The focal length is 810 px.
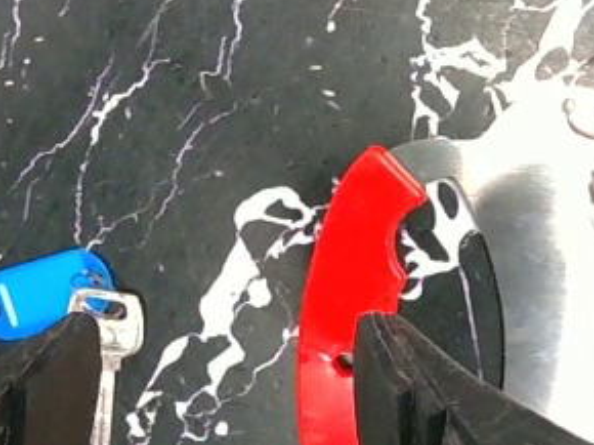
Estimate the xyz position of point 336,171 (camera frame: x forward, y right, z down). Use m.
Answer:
(0.222, 0.011, -0.014)

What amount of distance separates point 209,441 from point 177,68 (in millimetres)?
110

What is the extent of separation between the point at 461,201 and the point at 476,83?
0.031 metres

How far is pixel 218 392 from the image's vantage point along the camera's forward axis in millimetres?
238

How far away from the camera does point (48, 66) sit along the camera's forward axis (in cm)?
24.1

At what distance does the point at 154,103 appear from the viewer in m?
0.234

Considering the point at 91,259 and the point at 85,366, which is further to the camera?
the point at 91,259

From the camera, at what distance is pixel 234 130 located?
0.749 feet

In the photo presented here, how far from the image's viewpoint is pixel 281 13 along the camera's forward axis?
22.2 centimetres

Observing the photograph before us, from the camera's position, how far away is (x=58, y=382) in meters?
0.112

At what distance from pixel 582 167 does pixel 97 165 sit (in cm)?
13.6

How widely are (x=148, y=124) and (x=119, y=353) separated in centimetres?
6.9

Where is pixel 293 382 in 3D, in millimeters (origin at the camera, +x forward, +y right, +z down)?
(231, -1, 46)

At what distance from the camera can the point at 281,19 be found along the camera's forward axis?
222 millimetres

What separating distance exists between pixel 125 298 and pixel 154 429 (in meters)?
0.042

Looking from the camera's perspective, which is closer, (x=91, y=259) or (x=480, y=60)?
(x=480, y=60)

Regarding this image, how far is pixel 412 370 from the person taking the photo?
0.357 feet

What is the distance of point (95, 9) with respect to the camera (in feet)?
0.772

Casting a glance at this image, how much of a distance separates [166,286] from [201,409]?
0.038 metres

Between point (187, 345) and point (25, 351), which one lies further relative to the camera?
point (187, 345)

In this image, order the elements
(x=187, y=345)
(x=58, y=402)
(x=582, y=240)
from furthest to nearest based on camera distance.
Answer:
(x=187, y=345), (x=582, y=240), (x=58, y=402)

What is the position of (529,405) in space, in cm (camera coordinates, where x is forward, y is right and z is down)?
(21.4, 6.1, 4.8)

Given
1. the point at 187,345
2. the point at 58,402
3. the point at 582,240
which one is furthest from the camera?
the point at 187,345
